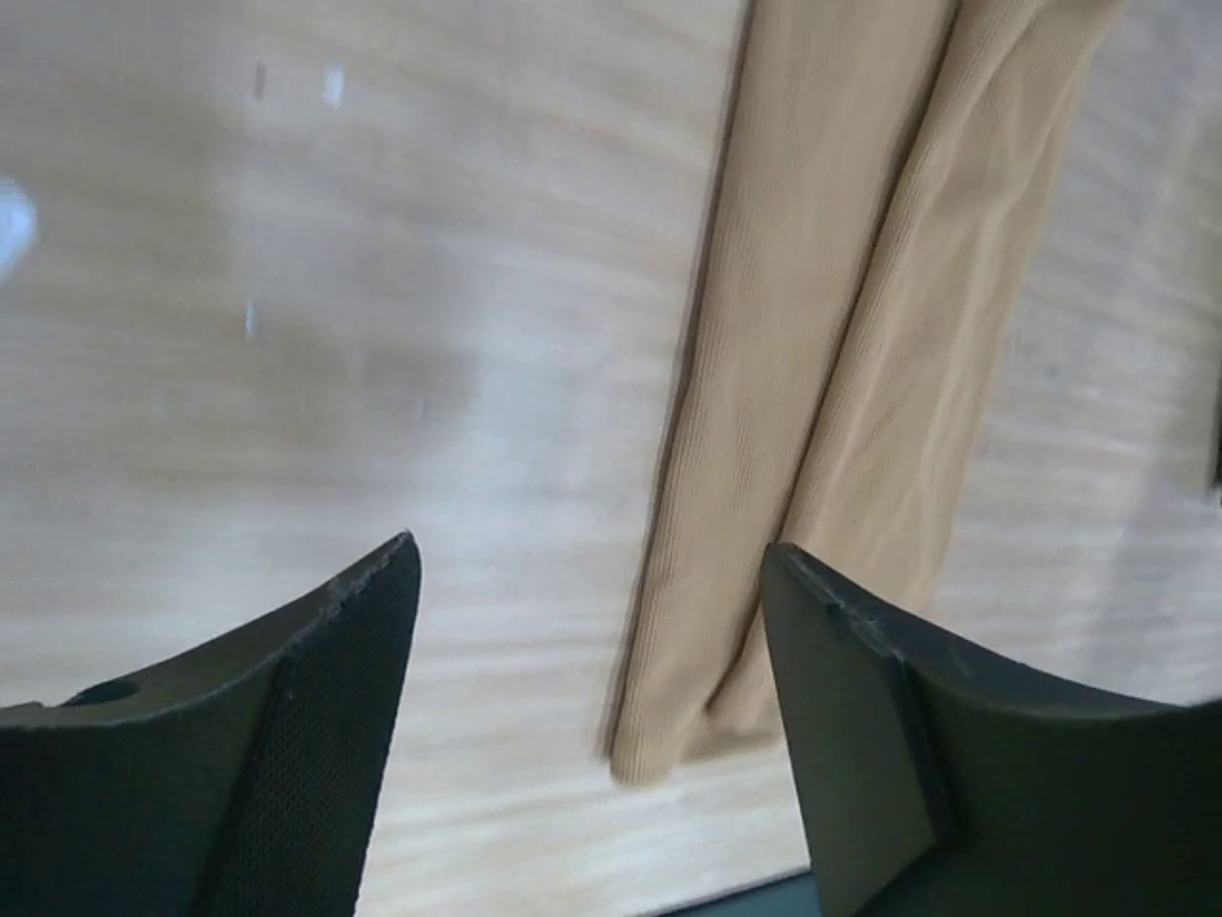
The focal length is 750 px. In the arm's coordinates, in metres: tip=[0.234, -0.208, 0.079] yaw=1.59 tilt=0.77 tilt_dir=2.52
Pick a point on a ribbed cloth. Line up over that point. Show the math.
Ribbed cloth: pixel (898, 125)
Going straight down, the gripper lands at: (474, 470)
Error right in the picture ≈ 0.149 m
Error up in the picture ≈ 0.098 m
Picture right, in the arm's axes = (cos(yaw), sin(yaw)) = (cos(1.59), sin(1.59)) = (-0.019, 1.000)
Picture up, in the arm's axes = (-sin(yaw), cos(yaw)) = (-1.000, -0.019)
Move = error right * picture right + error up * picture up = 0.149 * (-0.019, 1.000) + 0.098 * (-1.000, -0.019) = (-0.101, 0.147) m
Target = tip + move = (0.234, -0.208) + (-0.101, 0.147) = (0.133, -0.061) m
Distance to move = sqrt((-0.101)^2 + 0.147^2) = 0.178 m
Already lined up (within 0.02 m)? 0.178 >= 0.02, so no
